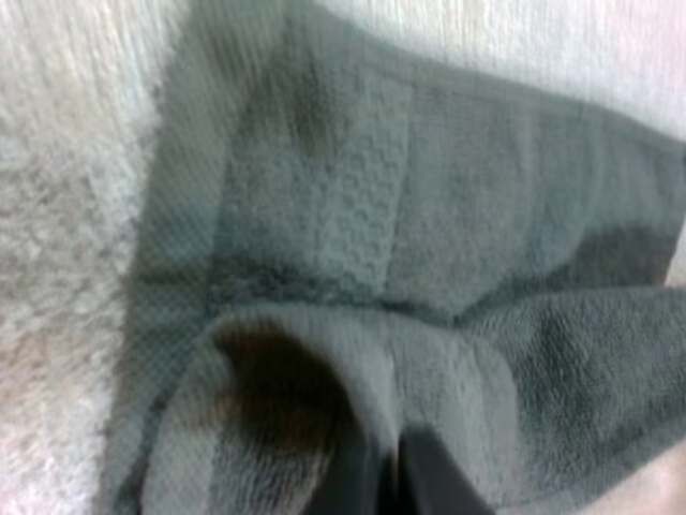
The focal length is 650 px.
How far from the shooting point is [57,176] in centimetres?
12.0

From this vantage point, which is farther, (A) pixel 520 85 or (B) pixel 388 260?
(A) pixel 520 85

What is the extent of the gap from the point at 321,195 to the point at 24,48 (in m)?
0.056

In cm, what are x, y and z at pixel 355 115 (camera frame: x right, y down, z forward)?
(0.0, -2.9, 12.5)

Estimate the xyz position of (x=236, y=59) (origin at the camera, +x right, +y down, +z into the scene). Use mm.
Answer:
(-19, -34, 105)

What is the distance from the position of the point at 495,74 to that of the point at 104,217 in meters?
0.092

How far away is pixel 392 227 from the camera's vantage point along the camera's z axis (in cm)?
13.5

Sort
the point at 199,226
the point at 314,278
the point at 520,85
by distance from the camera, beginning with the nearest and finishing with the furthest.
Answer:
1. the point at 199,226
2. the point at 314,278
3. the point at 520,85

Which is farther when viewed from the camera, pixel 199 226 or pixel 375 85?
pixel 375 85

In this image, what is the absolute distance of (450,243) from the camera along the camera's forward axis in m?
0.146

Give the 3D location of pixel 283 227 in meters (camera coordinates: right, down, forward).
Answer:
(-0.013, -0.007, 0.114)

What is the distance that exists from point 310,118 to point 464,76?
0.156 feet

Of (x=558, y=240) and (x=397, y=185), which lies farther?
(x=558, y=240)

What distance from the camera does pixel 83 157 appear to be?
4.80 inches

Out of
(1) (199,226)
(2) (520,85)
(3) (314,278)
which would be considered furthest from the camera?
(2) (520,85)

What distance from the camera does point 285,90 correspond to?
0.366 ft

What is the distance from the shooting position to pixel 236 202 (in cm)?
10.9

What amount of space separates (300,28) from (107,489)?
8.7 centimetres

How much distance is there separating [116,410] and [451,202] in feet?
0.264

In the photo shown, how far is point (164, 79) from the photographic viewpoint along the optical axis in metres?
0.098

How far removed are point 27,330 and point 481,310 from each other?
9.7 cm

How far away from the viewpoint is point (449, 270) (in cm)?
14.6

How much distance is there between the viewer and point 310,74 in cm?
11.3
